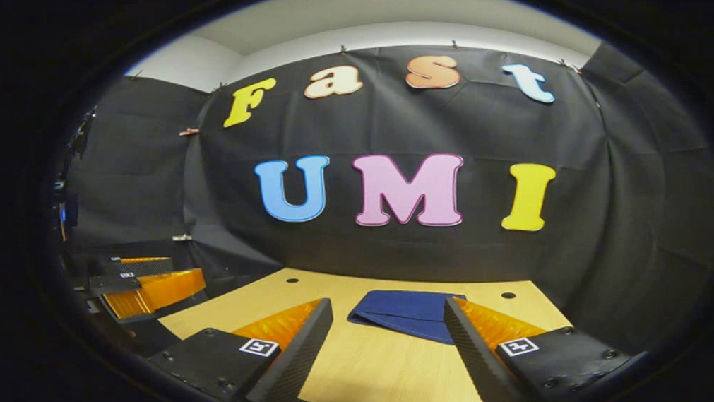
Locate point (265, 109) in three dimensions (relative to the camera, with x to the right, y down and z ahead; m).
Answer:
(-0.395, -0.437, 0.818)

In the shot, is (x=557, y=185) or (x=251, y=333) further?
(x=557, y=185)

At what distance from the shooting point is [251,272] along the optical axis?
36.79 inches

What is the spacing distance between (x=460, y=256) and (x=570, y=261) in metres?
0.49

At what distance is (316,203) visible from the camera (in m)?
0.81

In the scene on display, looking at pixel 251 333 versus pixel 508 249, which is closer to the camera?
pixel 251 333

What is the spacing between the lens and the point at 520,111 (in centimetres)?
55.3

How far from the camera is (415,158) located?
2.245 ft

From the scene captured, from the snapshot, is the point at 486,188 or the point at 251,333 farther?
the point at 486,188

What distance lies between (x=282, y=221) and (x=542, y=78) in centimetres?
119.7

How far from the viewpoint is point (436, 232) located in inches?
27.95

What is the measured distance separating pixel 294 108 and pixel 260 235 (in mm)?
599

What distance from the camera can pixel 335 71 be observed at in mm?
713

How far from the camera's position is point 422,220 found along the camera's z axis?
0.71m

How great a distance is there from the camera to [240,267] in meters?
0.92

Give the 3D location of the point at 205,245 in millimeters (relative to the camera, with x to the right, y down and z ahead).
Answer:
(-736, 219, 883)

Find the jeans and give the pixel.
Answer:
(405,312)

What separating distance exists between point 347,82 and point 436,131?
0.38 meters
